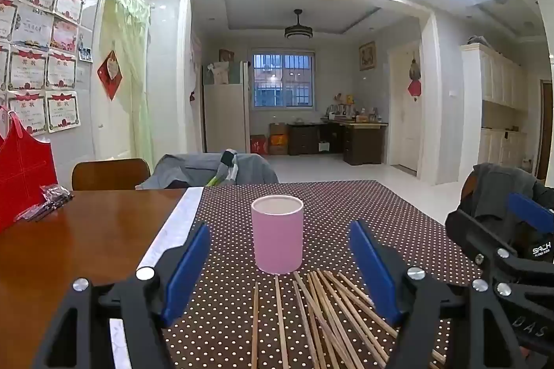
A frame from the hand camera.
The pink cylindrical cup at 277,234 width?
roughly 7.7 centimetres
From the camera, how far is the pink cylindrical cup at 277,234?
roughly 33.8 centimetres
